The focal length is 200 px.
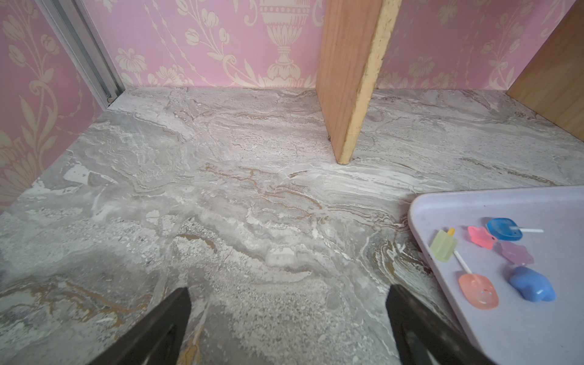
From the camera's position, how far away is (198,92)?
0.352 meters

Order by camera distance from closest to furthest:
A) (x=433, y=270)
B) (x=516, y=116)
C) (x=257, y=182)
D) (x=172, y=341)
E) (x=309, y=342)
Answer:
(x=172, y=341) < (x=309, y=342) < (x=433, y=270) < (x=257, y=182) < (x=516, y=116)

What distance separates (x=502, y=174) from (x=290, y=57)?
0.357 meters

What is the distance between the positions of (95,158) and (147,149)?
0.174ft

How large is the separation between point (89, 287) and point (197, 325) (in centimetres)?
8.6

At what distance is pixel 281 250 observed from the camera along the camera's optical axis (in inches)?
6.83

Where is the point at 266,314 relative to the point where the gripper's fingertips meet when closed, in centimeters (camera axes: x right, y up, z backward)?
(-1.6, -3.8, -4.7)

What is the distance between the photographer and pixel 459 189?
0.756 feet

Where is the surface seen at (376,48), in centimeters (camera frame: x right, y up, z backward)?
(6.9, 9.7, -16.2)

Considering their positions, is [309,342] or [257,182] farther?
[257,182]

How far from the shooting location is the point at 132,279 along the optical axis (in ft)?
0.501

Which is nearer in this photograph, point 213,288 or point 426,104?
point 213,288

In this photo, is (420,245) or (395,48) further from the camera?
(395,48)

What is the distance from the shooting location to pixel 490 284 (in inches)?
5.94

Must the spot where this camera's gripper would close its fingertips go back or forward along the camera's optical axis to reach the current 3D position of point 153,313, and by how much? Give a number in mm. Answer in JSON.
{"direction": "back", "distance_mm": 20}

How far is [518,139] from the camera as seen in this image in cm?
30.3

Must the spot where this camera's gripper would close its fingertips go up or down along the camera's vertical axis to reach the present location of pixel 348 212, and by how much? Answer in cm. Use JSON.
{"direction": "up", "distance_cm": 2.0}

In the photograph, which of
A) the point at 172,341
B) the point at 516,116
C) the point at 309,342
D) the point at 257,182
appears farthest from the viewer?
the point at 516,116

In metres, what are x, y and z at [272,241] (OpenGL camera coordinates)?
(-0.015, -0.051, -0.179)

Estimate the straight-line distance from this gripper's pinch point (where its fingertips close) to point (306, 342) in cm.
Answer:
6.3

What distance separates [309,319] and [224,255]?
0.079 m

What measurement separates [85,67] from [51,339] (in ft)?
1.277

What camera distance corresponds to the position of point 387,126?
30.9 centimetres

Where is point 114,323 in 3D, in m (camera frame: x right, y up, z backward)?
(-0.115, -0.089, -0.135)

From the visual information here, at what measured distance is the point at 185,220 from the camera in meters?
0.188

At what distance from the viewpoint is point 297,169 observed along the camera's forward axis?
23.9cm
